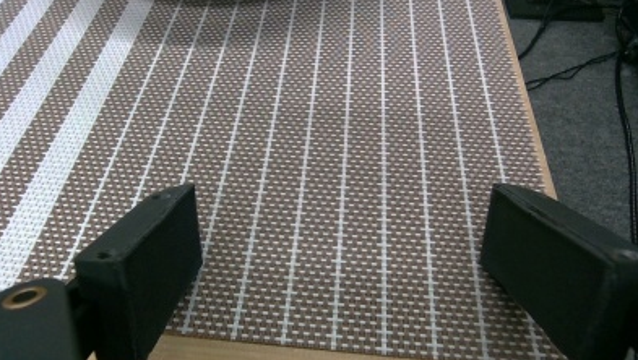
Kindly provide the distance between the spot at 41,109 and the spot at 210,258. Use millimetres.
89 mm
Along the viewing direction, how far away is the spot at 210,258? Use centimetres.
10.0 cm
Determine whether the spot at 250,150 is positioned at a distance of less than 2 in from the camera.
Nope
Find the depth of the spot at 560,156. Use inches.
35.9 in
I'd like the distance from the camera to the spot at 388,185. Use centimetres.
11.2 cm
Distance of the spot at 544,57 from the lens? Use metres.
1.088 m
